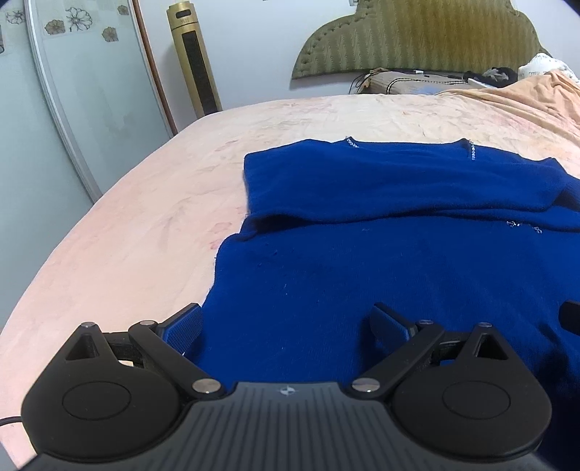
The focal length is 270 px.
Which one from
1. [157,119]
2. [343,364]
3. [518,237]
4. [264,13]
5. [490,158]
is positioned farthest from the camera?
[157,119]

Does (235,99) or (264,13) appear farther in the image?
(235,99)

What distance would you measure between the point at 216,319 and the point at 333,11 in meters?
1.52

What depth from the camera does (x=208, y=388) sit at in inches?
2.31

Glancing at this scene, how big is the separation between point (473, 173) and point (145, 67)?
61.99 inches

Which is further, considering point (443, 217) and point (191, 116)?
point (191, 116)

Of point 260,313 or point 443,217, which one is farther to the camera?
point 443,217

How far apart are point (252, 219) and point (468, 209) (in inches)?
8.25

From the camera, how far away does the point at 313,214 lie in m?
0.25

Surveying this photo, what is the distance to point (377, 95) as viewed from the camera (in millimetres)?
615

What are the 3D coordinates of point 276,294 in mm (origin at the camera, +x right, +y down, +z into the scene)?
(-9, 40, 195)

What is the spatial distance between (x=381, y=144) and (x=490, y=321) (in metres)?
0.30

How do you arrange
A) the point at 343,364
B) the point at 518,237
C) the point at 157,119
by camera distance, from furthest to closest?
the point at 157,119 → the point at 518,237 → the point at 343,364

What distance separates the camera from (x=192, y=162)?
438 mm

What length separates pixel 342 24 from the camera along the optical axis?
1.04m

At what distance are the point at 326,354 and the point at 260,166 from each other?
0.24m

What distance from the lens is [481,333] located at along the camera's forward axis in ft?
0.25

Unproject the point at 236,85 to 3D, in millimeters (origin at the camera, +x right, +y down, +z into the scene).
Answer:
(-280, -844, 1290)

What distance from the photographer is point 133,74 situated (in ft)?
3.30

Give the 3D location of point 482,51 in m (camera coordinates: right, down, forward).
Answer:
(1.180, -1.142, 1.003)

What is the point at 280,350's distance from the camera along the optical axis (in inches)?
6.28

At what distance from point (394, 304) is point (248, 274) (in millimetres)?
114

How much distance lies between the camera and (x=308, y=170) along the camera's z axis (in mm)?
280
